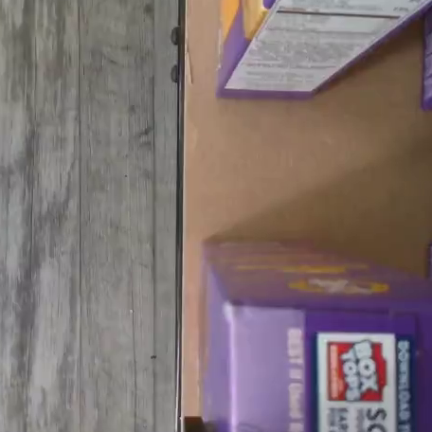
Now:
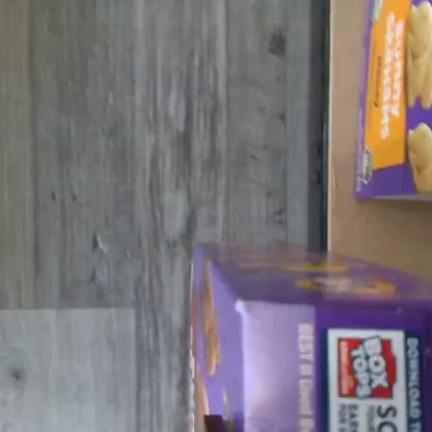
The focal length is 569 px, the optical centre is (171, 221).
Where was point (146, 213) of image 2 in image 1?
out of view
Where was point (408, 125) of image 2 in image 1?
out of view
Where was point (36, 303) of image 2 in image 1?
out of view
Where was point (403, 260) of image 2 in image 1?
[277, 178]
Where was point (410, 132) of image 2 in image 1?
out of view
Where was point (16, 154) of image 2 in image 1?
out of view
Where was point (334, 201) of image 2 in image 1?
[190, 100]
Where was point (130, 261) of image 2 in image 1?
out of view
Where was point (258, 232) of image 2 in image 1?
[117, 158]
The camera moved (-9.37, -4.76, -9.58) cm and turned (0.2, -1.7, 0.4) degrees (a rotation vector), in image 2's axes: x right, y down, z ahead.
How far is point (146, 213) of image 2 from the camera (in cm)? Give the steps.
In image 1: out of view, so can't triangulate
Estimated depth: about 45.8 cm
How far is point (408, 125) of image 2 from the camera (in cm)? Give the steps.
In image 1: out of view, so can't triangulate
Estimated depth: about 29.9 cm
